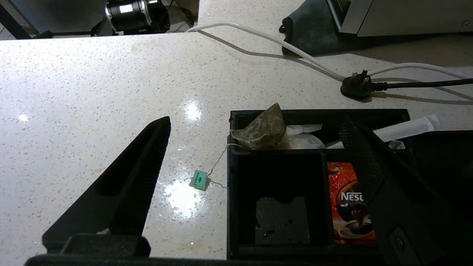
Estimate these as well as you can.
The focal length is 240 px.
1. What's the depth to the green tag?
0.274 metres
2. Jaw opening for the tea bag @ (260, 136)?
0.039 metres
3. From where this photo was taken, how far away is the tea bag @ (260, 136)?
0.196 metres
